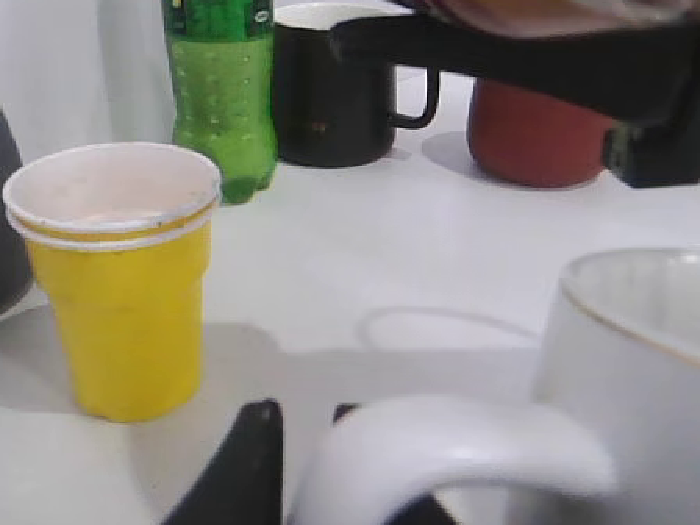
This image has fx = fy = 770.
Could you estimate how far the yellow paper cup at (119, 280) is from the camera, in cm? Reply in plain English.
The yellow paper cup at (119, 280) sits 24.1 centimetres from the camera.
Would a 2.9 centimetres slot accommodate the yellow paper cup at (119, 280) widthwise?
No
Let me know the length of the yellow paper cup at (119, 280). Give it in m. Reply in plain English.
At full length, the yellow paper cup at (119, 280) measures close to 0.101 metres.
